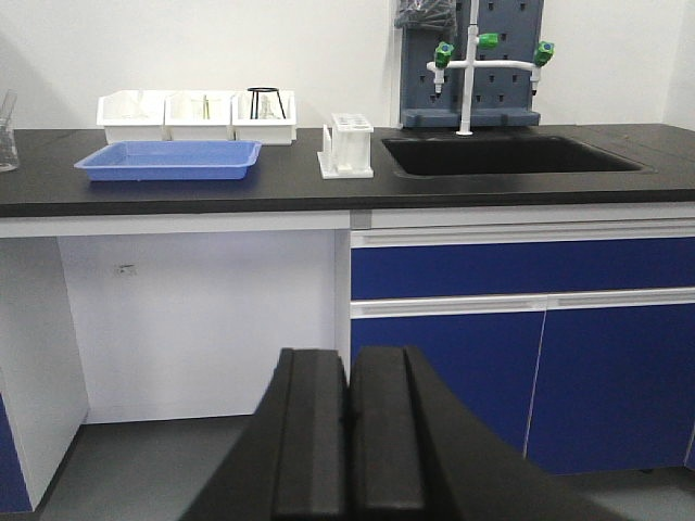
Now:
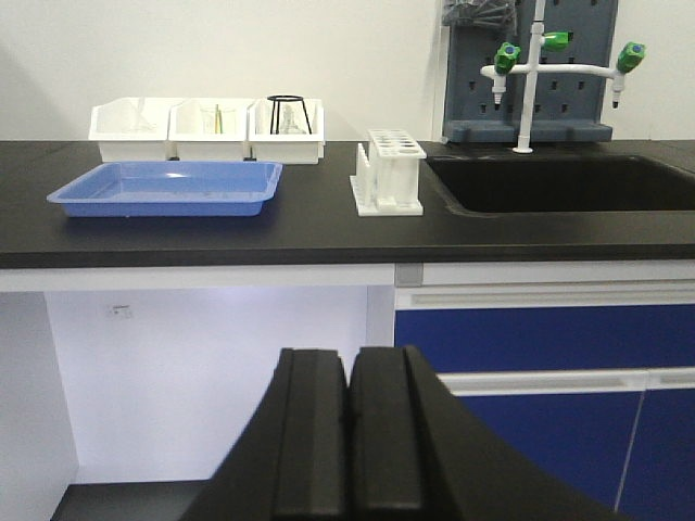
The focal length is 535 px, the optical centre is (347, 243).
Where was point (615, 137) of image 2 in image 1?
[545, 122]
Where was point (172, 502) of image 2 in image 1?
[167, 439]
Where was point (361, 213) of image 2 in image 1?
[324, 176]
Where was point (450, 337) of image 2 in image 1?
[393, 269]
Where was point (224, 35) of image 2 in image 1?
[209, 36]
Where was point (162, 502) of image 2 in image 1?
[162, 436]
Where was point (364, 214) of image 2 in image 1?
[327, 177]
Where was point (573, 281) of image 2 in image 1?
[485, 223]
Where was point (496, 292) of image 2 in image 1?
[428, 233]
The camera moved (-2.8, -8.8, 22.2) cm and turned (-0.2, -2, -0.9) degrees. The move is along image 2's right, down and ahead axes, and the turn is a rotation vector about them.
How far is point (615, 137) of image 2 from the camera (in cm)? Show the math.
In image 1: (545, 122)
Lens distortion: small
Without the rotation = (545, 122) rotated by (0.2, 2, 0.9) degrees = (569, 122)
Disparity in x = 569 - 615 = -46 px
Pixels from centre = 569 - 347 = 222 px
Depth = (focal length · move right - pixels from centre · move ahead) / disparity = (535 · (-2.8) - 222 · 22.2) / (-46) = (-1498 - 4928.4) / (-46) = -6426.4 / (-46) = 139.7 cm
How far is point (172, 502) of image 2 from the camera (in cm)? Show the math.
In image 1: (167, 439)
Lens distortion: small
Without the rotation = (167, 439) rotated by (0.2, 2, 0.9) degrees = (185, 432)
Disparity in y = 432 - 502 = -70 px
Pixels from centre = 432 - 243 = 189 px
Depth = (focal length · move down - pixels from centre · move ahead) / disparity = (535 · (-8.8) - 189 · 22.2) / (-70) = (-4708 - 4195.8) / (-70) = -8903.8 / (-70) = 127.2 cm
